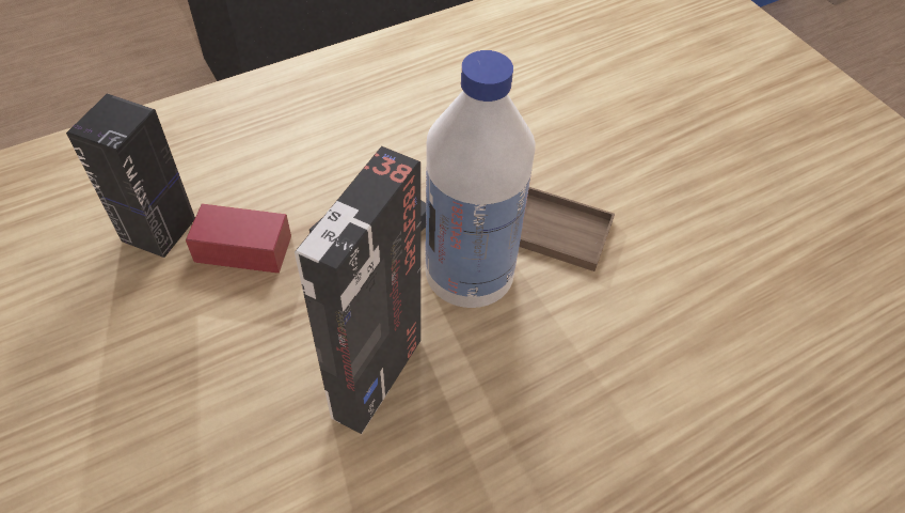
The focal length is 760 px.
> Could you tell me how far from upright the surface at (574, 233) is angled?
90°.
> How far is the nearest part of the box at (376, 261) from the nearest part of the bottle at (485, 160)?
40 mm.
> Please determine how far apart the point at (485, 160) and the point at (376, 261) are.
101 mm.
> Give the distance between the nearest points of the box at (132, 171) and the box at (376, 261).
187 mm.
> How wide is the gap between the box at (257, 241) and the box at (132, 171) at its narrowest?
14 mm.
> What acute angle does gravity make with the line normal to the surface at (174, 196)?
90°.
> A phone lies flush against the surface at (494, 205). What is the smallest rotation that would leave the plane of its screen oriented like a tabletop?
90°.
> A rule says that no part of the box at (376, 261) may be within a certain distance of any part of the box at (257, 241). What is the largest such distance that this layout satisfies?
101 mm.
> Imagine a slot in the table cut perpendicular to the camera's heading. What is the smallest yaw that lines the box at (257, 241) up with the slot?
8°.
